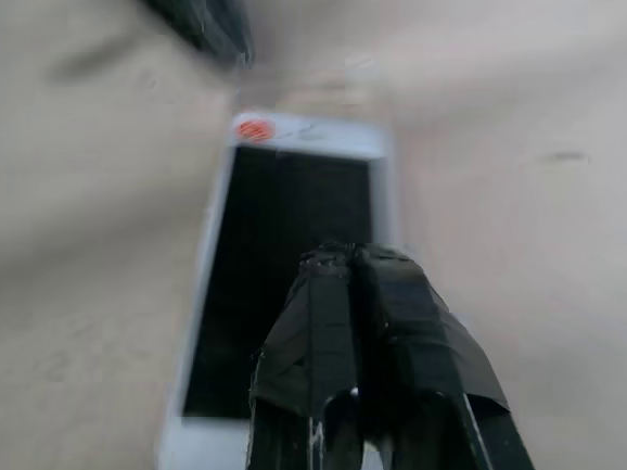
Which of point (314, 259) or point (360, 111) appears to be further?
point (360, 111)

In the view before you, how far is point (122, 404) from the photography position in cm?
12.4

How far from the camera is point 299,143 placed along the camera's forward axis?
0.555ft

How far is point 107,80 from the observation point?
7.29 inches

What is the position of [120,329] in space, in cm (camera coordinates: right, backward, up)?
(-6.1, -13.5, -3.0)

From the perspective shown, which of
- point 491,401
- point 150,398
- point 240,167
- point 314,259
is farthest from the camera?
point 240,167

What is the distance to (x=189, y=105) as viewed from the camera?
179mm

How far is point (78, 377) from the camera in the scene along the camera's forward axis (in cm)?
12.8

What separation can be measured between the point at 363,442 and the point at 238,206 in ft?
0.35

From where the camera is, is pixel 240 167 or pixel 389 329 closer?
pixel 389 329

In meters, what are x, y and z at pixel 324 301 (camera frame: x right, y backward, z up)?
(0.002, -0.068, -0.010)

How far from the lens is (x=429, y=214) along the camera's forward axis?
0.512ft

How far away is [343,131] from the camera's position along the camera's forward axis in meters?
0.17

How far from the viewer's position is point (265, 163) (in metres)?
0.17

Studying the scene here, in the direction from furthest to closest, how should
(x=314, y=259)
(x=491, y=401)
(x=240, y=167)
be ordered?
(x=240, y=167), (x=314, y=259), (x=491, y=401)

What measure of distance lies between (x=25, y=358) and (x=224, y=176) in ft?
0.29

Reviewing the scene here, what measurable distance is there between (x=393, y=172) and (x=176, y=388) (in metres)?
0.11

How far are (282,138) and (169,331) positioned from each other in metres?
0.08

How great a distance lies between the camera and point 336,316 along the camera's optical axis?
0.07 metres

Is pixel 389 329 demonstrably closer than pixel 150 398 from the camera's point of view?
Yes

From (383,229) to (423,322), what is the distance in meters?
0.09

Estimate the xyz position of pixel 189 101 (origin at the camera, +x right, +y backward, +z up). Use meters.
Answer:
(-0.053, -0.181, 0.057)
